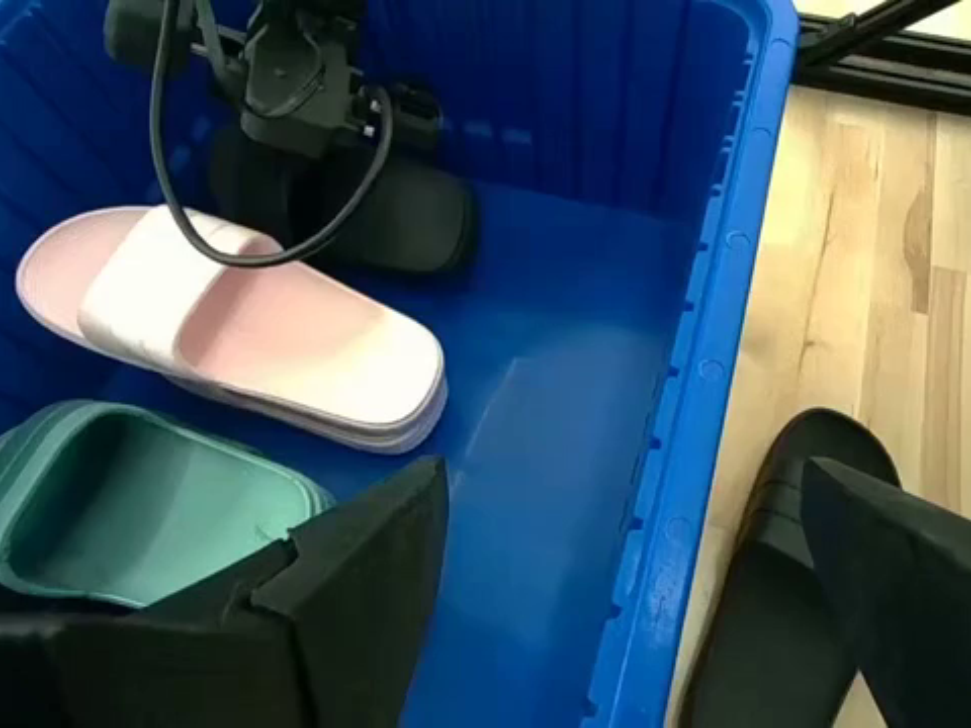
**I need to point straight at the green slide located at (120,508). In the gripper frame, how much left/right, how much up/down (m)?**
0.249 metres to the left / 0.131 metres down

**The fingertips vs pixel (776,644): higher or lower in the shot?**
higher

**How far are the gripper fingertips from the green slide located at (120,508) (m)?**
about 0.346 metres

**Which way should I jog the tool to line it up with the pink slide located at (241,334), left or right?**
left

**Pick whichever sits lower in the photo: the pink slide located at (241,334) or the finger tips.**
the finger tips

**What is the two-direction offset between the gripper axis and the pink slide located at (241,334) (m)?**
0.209 metres to the left / 0.059 metres down

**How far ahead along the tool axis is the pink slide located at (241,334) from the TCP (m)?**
about 0.282 metres

